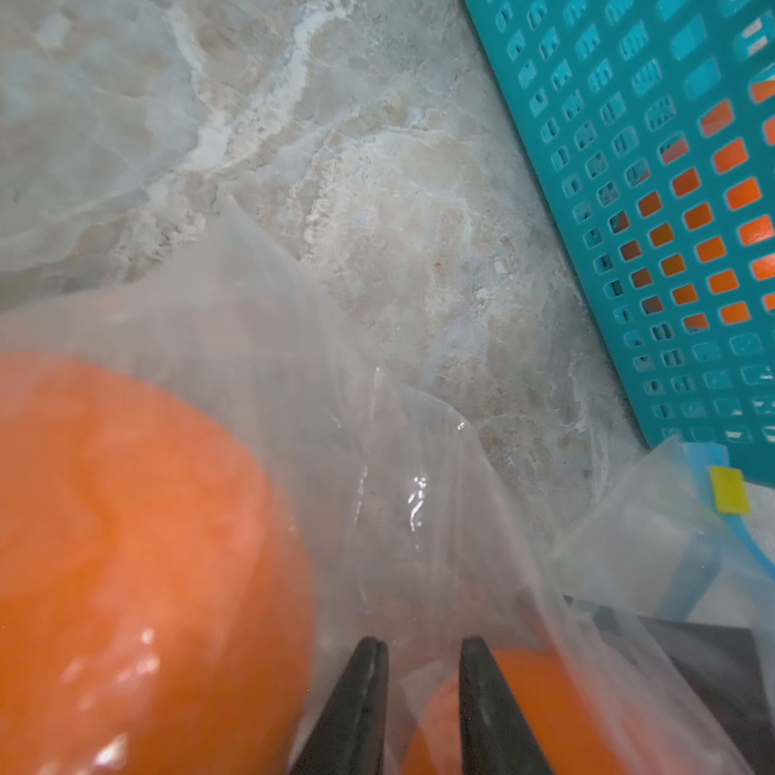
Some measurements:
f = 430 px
Q1. State the distance between the gripper fingertips and the teal basket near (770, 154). I need it in inches.
A1. Estimated at 5.8 inches.

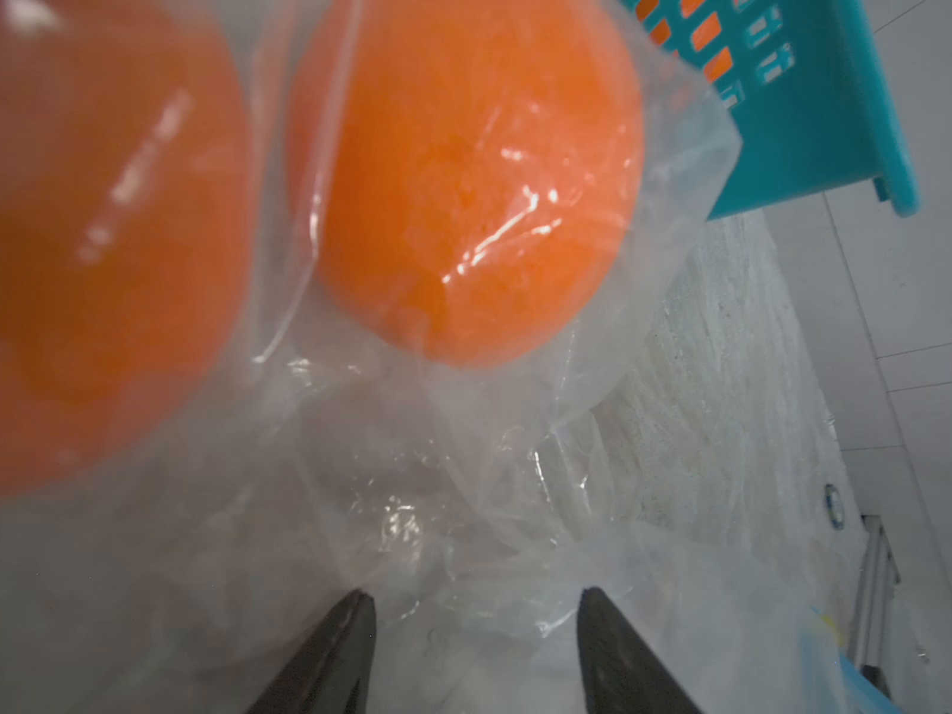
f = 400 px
Q2. State the distance between the gripper fingertips and the teal basket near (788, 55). I need it in inches.
A2. Estimated at 6.4 inches.

